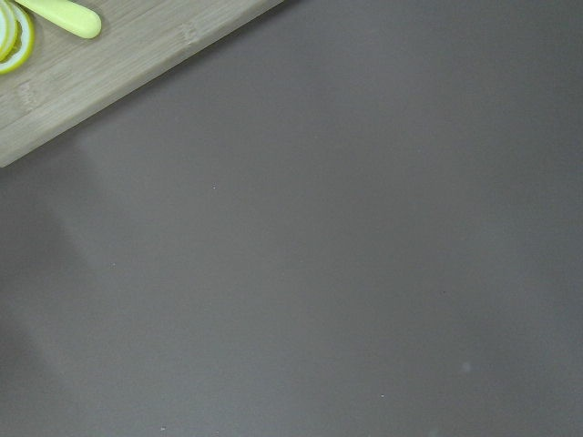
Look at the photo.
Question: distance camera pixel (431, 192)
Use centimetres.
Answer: 36.4 cm.

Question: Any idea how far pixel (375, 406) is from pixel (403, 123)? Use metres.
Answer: Roughly 0.243 m.

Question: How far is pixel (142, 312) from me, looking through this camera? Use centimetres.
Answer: Roughly 34.6 cm.

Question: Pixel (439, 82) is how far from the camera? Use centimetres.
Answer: 36.3 cm.

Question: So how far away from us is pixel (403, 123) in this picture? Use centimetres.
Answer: I'd estimate 36.1 cm.

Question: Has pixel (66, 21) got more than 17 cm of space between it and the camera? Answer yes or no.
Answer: Yes

